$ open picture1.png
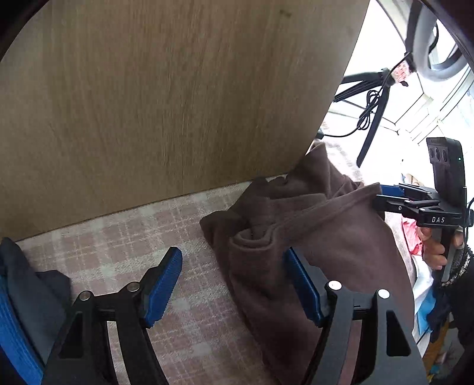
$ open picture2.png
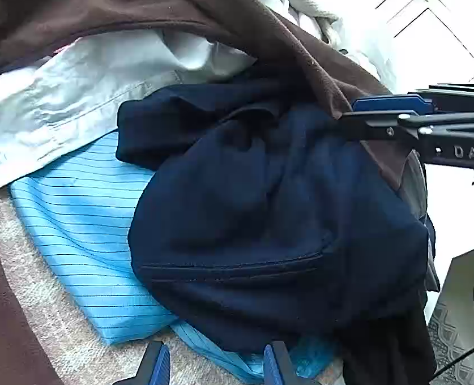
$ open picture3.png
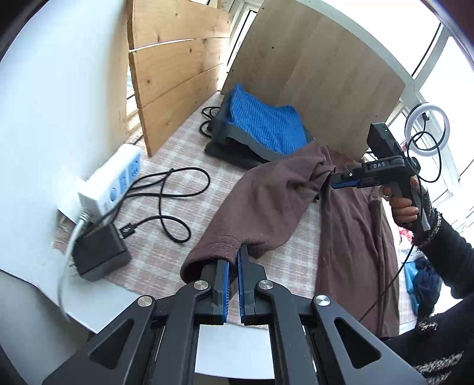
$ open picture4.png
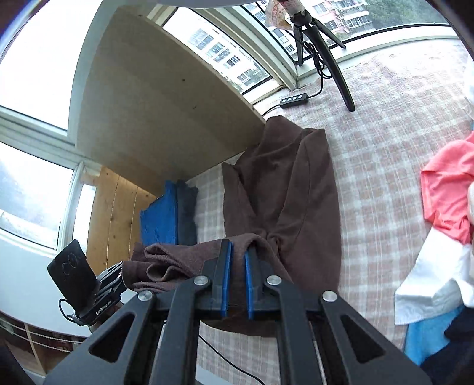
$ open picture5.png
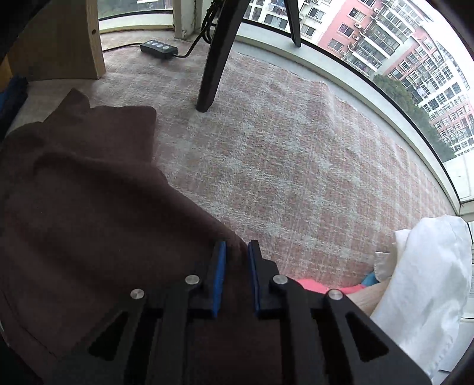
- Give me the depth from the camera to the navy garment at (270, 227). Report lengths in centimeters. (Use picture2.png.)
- 19.0 cm
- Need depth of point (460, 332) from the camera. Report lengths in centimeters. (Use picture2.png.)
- 76.7 cm
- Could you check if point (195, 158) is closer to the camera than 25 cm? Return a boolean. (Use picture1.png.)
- true
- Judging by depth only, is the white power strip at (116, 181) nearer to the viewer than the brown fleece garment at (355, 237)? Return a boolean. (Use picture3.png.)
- true
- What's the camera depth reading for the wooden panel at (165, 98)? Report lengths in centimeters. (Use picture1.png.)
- 8.6 cm
